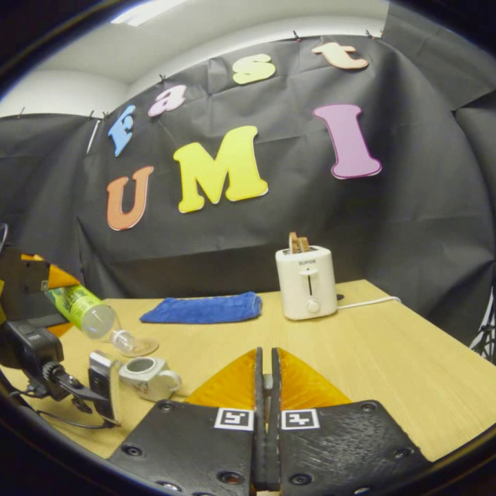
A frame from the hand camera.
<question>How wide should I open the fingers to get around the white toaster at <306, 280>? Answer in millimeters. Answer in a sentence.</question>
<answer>The real width of the white toaster at <306, 280> is roughly 120 mm.</answer>
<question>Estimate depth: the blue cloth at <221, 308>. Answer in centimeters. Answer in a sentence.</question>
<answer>The distance between the lens and the blue cloth at <221, 308> is 57.4 cm.</answer>
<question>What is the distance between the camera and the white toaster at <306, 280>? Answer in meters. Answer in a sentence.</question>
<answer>Measured from the camera, the white toaster at <306, 280> is 0.452 m away.</answer>
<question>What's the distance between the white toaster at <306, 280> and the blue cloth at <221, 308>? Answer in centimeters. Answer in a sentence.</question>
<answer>The Euclidean distance from the white toaster at <306, 280> to the blue cloth at <221, 308> measures 26.8 cm.</answer>
